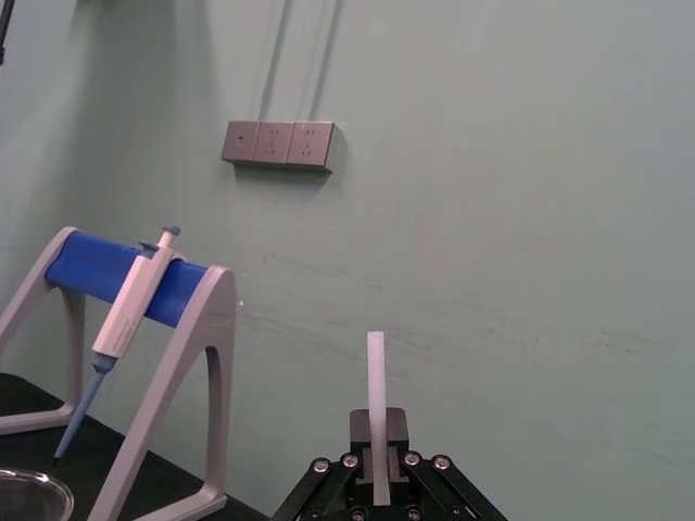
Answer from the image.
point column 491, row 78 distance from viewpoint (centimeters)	71.6
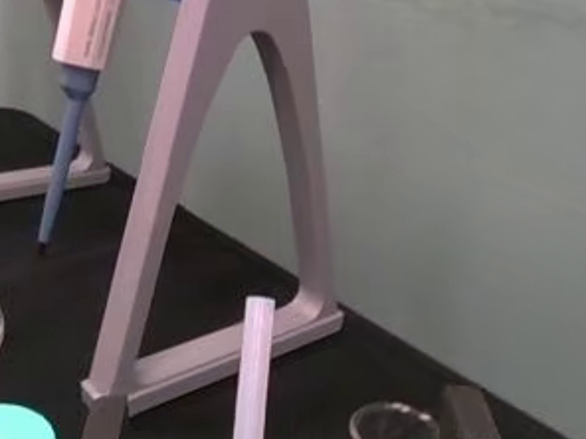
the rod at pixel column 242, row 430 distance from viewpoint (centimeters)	17.8
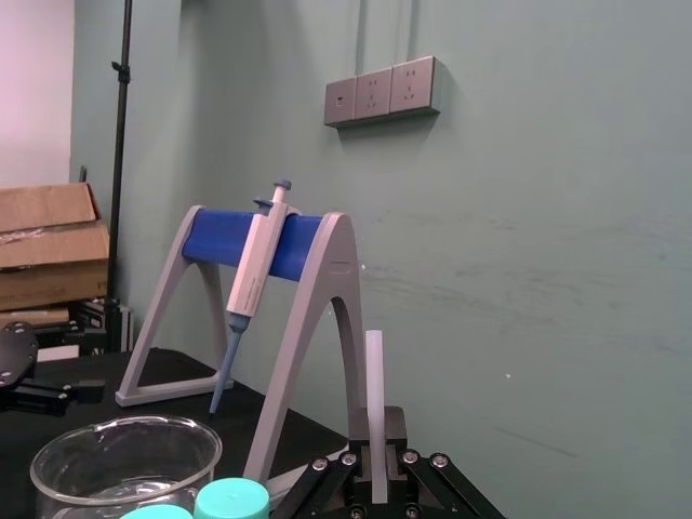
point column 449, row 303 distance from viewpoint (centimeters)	73.8
